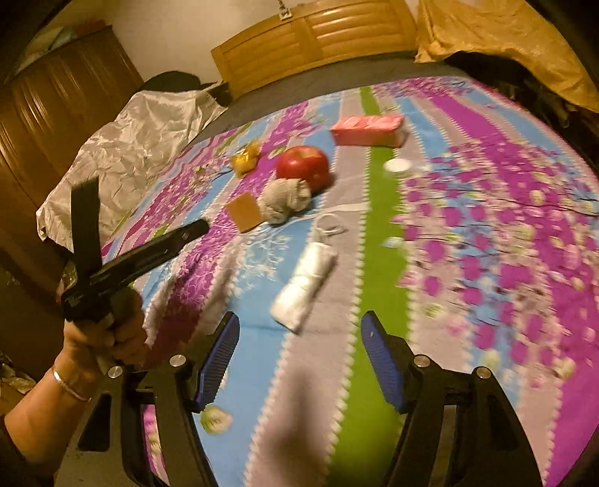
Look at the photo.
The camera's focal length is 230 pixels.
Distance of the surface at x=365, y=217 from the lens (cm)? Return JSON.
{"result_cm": 24.5}
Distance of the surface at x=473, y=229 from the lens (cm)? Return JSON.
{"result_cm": 17.7}
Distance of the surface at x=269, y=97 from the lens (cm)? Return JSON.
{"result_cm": 99.0}
